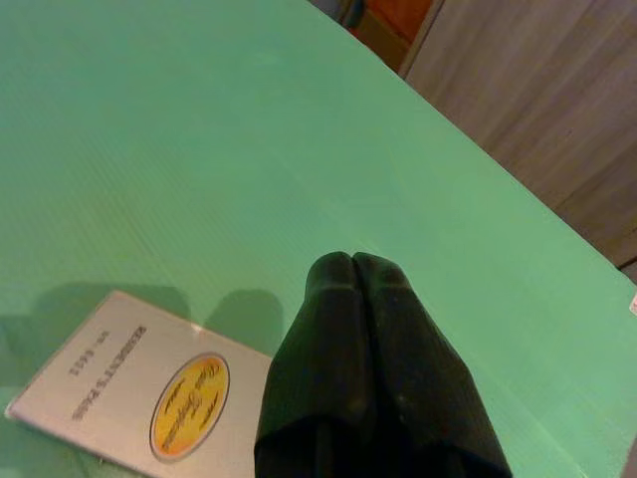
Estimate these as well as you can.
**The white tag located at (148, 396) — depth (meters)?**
0.14 meters

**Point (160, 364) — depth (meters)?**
0.15 meters

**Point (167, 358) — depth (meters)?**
0.15 meters

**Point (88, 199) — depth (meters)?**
0.19 meters

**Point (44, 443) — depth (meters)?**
0.13 meters

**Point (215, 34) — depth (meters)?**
0.29 meters

